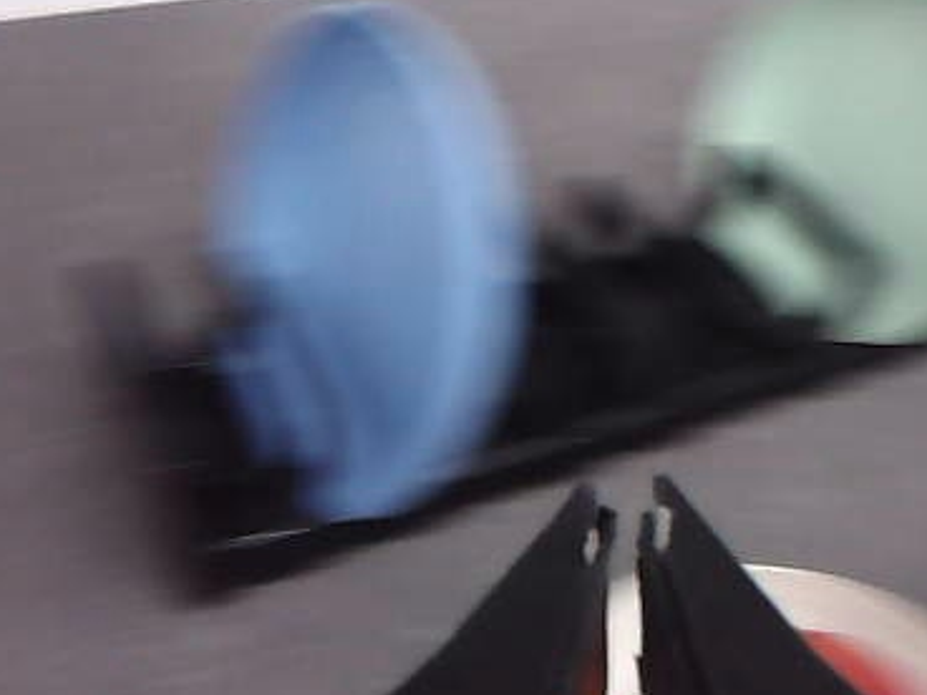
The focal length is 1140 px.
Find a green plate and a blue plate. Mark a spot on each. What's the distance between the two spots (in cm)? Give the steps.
Green plate: pixel (903, 94), depth ~ 59.2 cm
Blue plate: pixel (371, 235), depth ~ 48.4 cm
Difference in the image plane ~ 26.2 cm
Depth difference = 59.2 - 48.4 = 10.8 cm
Total distance = sqrt(difference in the image plane**2 + depth difference**2) = sqrt(26.2**2 + 10.8**2) = 28.3 cm
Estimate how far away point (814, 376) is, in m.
0.560
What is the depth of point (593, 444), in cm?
49.8
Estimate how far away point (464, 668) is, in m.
0.086
